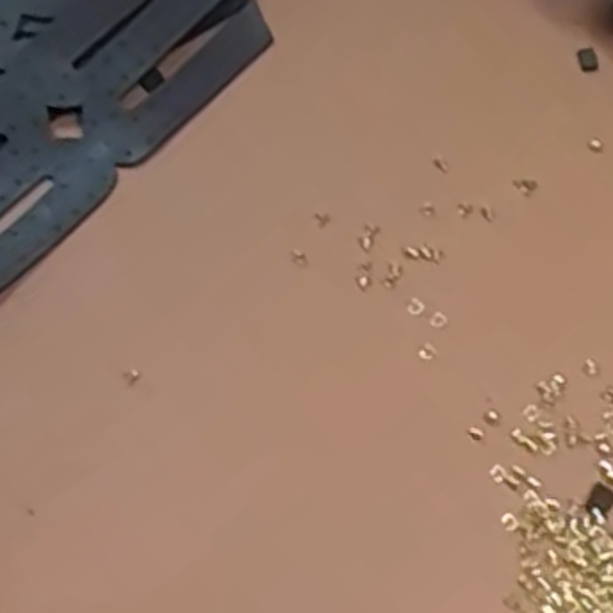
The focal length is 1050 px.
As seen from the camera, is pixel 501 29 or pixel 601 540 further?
pixel 501 29

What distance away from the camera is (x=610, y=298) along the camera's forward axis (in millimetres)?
366

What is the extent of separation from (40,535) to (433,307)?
6.01 inches

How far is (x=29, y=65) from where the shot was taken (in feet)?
1.33

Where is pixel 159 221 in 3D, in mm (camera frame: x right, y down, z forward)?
(-53, -30, 380)

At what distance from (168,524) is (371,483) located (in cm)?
6.7

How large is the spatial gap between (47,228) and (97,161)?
3.3cm

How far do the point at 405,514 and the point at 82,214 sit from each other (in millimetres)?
160

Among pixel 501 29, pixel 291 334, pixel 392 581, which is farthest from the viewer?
pixel 501 29

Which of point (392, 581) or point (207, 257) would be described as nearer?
point (392, 581)

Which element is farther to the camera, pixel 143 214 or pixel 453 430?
pixel 143 214

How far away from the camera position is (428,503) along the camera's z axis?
0.33 meters

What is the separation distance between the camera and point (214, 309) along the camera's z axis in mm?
365

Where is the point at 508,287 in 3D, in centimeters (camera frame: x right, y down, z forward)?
(7.1, -0.6, 36.8)

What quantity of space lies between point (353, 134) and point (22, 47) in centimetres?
13.4

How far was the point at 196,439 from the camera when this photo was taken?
347 mm

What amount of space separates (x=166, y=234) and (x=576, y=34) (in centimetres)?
18.0

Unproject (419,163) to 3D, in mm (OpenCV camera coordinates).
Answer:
(42, -53, 390)

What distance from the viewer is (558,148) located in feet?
1.28

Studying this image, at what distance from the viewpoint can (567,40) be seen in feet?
1.36

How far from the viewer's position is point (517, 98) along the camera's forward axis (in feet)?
1.32

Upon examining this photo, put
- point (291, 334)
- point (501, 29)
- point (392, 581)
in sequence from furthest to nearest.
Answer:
1. point (501, 29)
2. point (291, 334)
3. point (392, 581)

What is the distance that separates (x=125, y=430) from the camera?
348 millimetres
